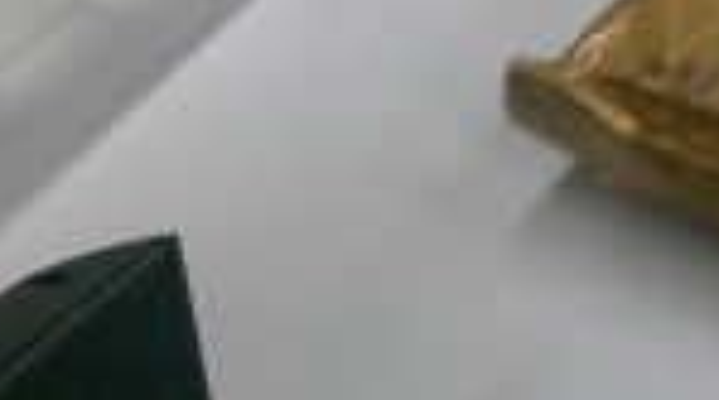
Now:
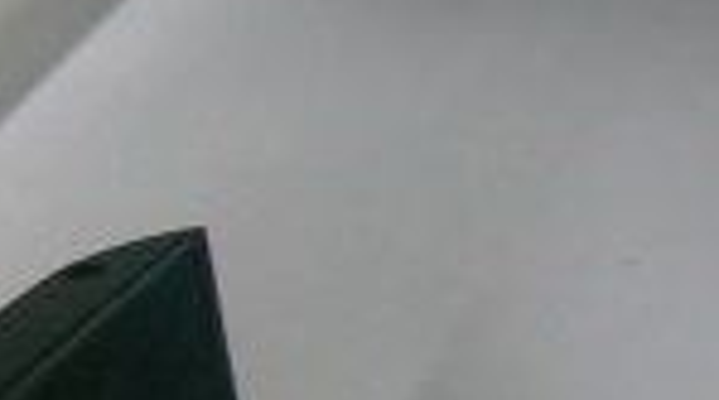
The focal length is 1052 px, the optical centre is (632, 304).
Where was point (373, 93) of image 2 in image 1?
[567, 3]
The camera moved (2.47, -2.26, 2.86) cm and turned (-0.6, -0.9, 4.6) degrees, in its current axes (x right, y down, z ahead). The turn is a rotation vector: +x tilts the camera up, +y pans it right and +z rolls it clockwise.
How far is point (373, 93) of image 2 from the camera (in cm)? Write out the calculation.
In image 1: (567, 3)
Lens distortion: small
With the camera's turn undone = (567, 3) rotated by (0.6, 0.9, -4.6) degrees = (559, -3)
Parallax in x = 559 − 373 = 186 px
Pixels from centre = 559 − 632 = -73 px
Depth = (focal length × move right − pixels from centre × move ahead) / parallax = (1052 × 2.47 − (-73) × 2.86) / 186 = (2598.44 − (-208.78)) / 186 = 2807.22 / 186 = 15.1 cm
